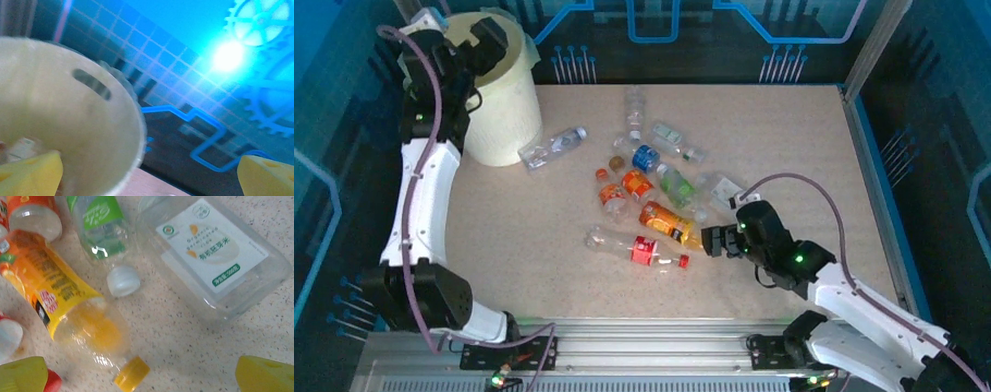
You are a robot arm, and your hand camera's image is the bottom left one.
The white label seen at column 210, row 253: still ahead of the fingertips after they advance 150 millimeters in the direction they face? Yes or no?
no
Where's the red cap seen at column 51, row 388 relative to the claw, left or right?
Pretty sure it's left.
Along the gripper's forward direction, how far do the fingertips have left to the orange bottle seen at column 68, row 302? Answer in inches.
It's 3.1 inches.
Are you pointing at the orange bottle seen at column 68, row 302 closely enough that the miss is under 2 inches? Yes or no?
no
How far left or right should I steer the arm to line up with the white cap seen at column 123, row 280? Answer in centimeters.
For the white cap seen at column 123, row 280: 1.5 centimeters to the left.
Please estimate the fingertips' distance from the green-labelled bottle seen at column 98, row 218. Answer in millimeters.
It measures 158 millimeters.
